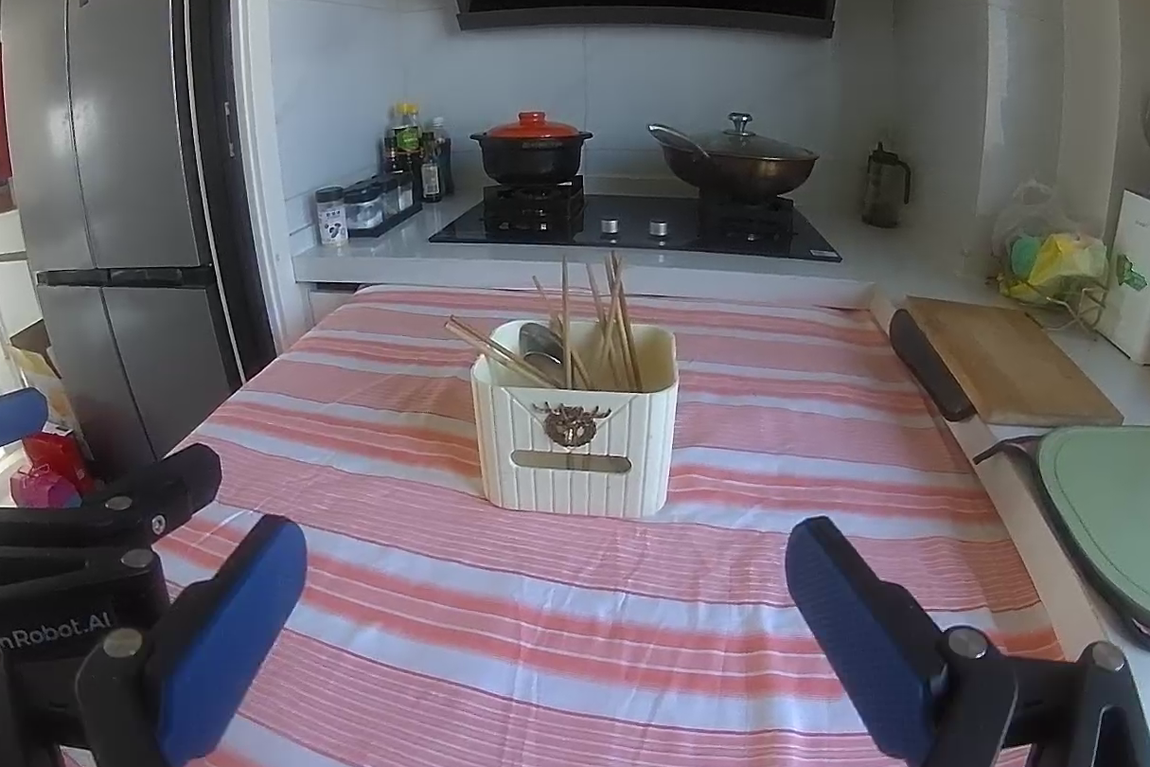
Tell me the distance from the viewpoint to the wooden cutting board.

around 522 millimeters

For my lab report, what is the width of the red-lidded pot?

around 209 millimeters

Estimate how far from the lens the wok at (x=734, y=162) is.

around 973 millimeters

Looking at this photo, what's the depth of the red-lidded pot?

around 1104 millimeters

